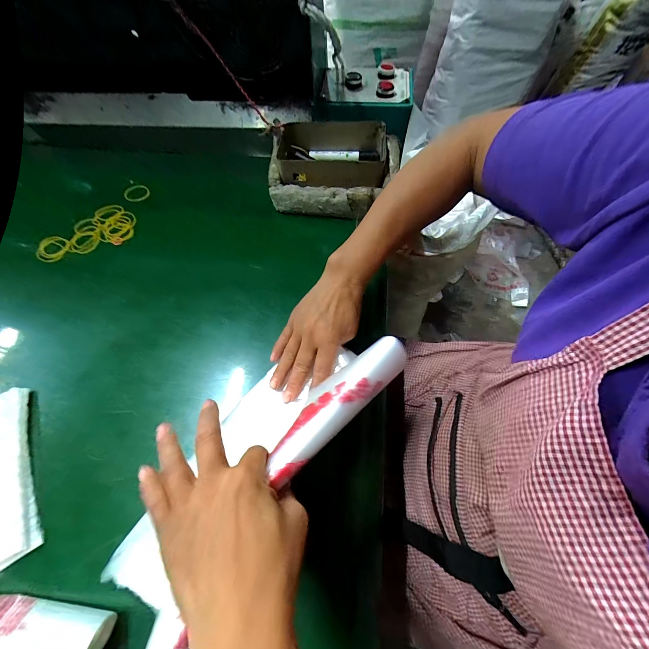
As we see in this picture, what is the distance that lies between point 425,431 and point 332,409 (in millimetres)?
262

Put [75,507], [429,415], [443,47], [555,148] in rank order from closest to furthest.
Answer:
[555,148] < [75,507] < [429,415] < [443,47]

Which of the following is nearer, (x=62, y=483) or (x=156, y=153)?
(x=62, y=483)

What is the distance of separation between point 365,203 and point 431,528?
0.453 m

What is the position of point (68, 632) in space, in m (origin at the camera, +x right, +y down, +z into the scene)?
(-0.221, 0.266, 0.253)

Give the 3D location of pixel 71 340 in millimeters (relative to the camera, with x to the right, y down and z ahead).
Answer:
(-344, 21, 397)

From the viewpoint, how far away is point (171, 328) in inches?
15.68

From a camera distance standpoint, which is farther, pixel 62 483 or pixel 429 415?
pixel 429 415

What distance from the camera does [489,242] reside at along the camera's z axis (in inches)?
49.10

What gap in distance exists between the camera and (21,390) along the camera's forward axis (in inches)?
14.24

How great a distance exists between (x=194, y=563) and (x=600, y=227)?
335 millimetres

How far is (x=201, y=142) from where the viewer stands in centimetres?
55.6

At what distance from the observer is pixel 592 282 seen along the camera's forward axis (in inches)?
8.22

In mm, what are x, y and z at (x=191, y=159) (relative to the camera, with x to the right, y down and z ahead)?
(-269, -332, 590)

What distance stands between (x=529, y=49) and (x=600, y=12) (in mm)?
537

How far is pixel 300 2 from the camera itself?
0.370 m

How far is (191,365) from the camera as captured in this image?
380 mm

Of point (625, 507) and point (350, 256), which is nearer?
point (625, 507)

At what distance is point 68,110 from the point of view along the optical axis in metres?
0.538

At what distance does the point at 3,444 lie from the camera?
1.093 ft

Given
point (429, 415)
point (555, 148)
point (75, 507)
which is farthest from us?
point (429, 415)

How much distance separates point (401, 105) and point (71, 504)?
0.697 metres

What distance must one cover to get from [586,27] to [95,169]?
1879 mm
